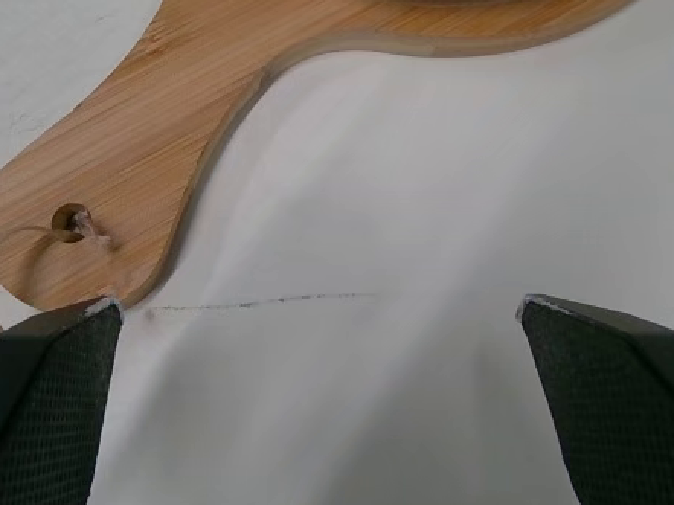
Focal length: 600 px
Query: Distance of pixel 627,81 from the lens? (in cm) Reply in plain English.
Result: Looks like 16.2 centimeters.
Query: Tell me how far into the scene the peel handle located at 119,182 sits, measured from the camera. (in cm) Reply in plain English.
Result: 13.8 centimeters.
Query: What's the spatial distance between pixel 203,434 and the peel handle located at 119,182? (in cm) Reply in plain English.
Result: 6.2 centimeters or so.
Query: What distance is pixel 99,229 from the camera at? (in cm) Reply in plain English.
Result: Roughly 13.5 centimeters.
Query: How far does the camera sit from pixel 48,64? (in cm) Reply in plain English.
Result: It's 14.7 centimeters away.
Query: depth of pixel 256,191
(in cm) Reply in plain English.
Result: It's 14.4 centimeters away.
